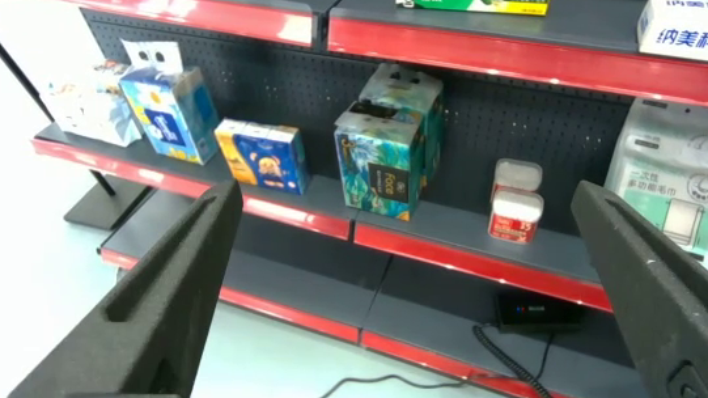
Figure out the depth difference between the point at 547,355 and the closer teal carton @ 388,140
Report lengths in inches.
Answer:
11.1 inches
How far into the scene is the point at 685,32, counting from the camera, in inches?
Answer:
16.2 inches
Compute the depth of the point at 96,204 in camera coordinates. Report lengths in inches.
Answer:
55.9 inches
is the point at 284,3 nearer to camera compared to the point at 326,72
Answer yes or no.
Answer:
yes
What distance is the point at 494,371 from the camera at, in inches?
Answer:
36.9 inches
